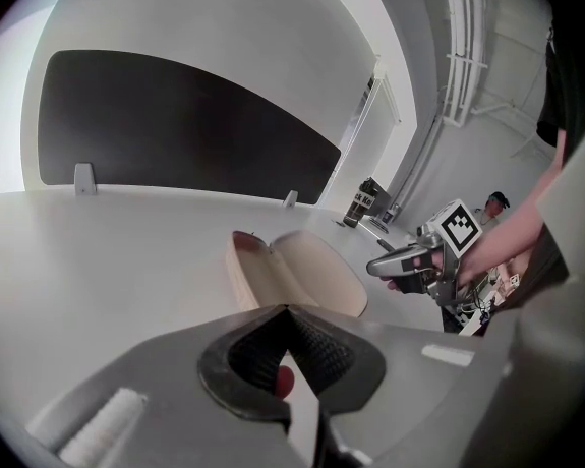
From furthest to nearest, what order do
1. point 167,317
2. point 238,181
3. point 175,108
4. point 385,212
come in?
point 385,212 → point 238,181 → point 175,108 → point 167,317

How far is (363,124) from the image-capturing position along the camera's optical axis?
887 millimetres

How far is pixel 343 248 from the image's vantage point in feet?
1.395

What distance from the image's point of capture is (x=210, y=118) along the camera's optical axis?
22.8 cm

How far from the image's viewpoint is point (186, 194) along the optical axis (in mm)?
294

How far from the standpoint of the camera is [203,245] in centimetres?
21.2

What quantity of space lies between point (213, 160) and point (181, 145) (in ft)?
0.233

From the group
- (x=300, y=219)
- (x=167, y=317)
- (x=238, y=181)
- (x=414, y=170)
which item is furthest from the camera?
(x=414, y=170)

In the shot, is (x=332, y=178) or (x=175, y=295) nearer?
(x=175, y=295)

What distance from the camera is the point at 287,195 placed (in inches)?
19.47

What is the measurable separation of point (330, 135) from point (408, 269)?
77.4 centimetres

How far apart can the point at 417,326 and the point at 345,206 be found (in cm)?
121.8

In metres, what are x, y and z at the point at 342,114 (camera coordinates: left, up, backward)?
(-0.269, 0.643, -0.683)

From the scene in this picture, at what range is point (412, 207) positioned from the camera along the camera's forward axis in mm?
2407

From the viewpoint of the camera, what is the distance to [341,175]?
3.483ft

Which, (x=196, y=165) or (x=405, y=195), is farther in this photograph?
(x=405, y=195)

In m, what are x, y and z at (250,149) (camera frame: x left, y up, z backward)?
(0.096, 0.197, -0.322)

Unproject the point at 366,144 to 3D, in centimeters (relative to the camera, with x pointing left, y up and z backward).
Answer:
(-59.7, 71.6, -106.6)

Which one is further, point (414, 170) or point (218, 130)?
point (414, 170)

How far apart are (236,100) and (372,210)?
1.187 m

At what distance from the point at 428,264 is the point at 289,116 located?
0.421 meters

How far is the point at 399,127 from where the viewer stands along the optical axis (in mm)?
1238

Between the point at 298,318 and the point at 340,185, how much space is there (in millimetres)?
1181
